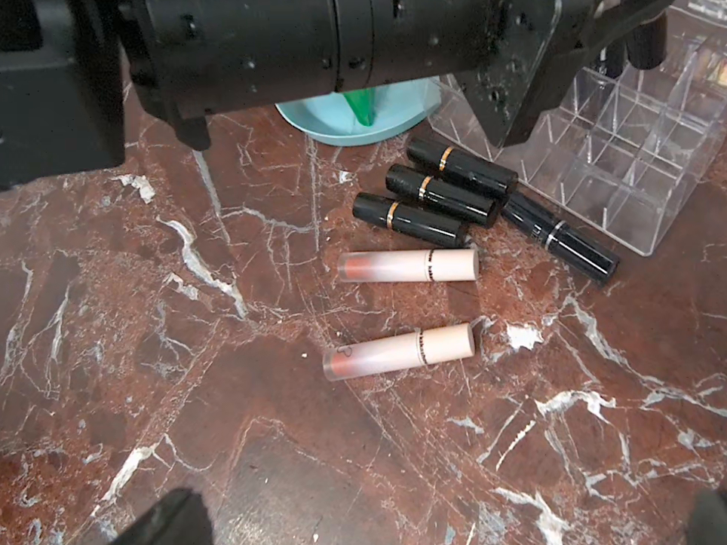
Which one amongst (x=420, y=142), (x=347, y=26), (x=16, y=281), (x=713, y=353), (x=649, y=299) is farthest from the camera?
(x=16, y=281)

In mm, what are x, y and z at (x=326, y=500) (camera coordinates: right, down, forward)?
(-18, 122, 316)

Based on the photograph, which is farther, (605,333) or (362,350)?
(362,350)

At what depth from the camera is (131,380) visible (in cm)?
39.9

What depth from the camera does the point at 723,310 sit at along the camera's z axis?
25.7 centimetres

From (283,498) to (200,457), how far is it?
0.212ft

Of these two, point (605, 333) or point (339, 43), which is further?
point (605, 333)

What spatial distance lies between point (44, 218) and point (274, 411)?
0.964ft

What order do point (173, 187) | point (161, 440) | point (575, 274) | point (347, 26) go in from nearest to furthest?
point (347, 26) < point (575, 274) < point (161, 440) < point (173, 187)

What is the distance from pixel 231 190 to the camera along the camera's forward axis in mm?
423

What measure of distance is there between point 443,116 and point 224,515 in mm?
281

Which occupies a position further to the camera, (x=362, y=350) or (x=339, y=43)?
(x=362, y=350)

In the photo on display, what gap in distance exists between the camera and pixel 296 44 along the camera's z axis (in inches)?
5.83

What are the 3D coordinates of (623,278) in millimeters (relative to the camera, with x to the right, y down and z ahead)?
(155, 4, 283)

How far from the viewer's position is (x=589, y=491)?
260 mm

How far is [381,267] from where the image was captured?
13.05 inches

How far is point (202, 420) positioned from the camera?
0.37m

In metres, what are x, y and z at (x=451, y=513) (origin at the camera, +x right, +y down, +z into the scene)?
(0.050, 0.121, 0.285)

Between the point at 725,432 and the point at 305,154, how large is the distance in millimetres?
327

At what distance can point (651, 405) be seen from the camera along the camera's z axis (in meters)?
0.26

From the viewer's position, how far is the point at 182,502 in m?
0.10

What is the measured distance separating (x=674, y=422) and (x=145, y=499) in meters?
0.32

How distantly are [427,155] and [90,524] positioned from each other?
30.9 centimetres
